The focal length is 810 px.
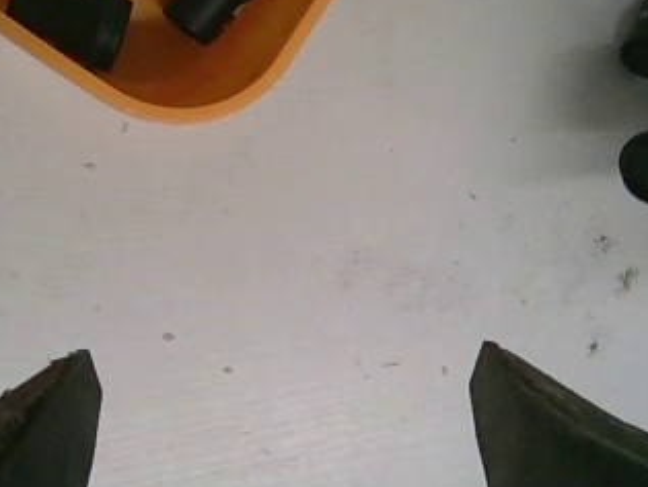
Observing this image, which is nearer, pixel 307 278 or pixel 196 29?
pixel 196 29

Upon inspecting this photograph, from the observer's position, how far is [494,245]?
1.373 ft

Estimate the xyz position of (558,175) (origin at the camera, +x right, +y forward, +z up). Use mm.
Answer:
(119, 431, 35)

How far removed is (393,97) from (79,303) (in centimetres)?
17.4

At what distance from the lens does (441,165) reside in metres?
0.401

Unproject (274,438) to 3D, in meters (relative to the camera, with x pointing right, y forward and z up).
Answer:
(-0.024, 0.377, -0.091)

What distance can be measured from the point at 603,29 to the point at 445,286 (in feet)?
0.522

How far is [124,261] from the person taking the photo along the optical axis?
1.110 feet

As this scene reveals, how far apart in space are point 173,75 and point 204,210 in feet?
0.198

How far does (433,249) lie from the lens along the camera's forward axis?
40.3cm

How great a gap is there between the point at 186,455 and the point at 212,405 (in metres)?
0.025

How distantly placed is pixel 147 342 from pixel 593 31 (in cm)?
27.7

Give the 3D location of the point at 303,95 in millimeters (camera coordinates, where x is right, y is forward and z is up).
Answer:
(-10, 366, 67)

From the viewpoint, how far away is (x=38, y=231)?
1.054 feet

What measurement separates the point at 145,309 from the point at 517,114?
21.0cm

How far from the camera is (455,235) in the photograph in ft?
1.339

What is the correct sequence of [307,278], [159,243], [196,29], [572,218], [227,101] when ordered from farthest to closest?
[572,218]
[307,278]
[159,243]
[196,29]
[227,101]

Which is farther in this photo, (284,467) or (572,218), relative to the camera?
(572,218)

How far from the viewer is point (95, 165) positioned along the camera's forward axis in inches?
12.94

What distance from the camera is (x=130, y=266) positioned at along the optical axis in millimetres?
339

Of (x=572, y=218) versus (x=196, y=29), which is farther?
(x=572, y=218)

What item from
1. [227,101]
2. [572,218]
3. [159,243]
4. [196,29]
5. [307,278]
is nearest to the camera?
[227,101]

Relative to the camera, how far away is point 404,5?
1.257 ft
